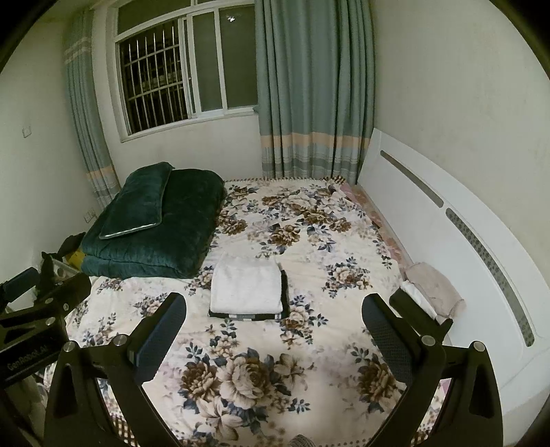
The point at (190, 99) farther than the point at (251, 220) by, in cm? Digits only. 34.8
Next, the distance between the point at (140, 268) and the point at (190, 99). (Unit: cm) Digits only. 155.2
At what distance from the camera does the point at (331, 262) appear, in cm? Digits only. 97.4
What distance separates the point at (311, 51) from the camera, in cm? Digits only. 119.3
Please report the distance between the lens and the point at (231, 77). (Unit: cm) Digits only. 145.9
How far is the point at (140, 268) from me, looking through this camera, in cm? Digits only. 92.3
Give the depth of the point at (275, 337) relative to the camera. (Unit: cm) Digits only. 71.2
